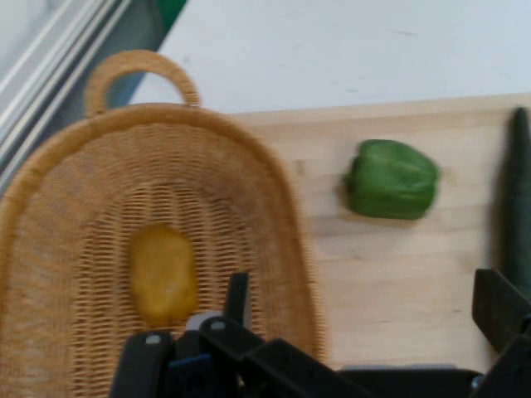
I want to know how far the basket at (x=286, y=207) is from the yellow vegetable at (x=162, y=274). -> 12.2 centimetres
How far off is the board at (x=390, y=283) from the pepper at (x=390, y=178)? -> 10.0 centimetres
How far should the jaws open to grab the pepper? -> 8.7 centimetres
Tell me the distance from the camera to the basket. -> 44.6 centimetres
